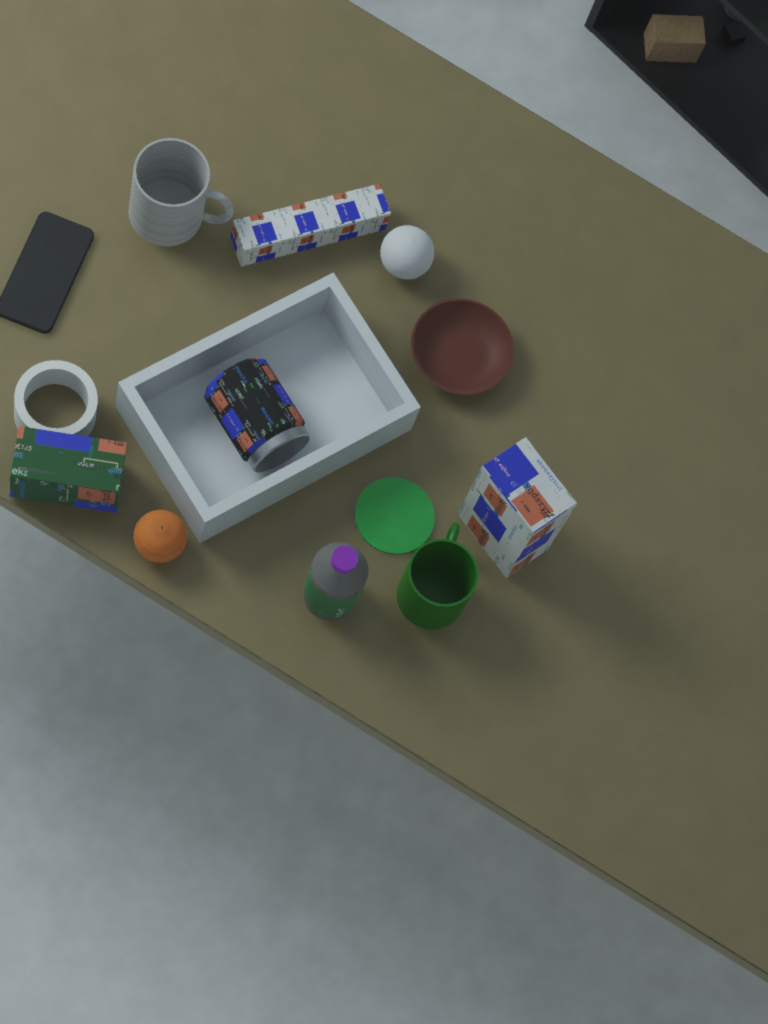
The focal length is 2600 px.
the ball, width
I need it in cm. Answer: 7 cm
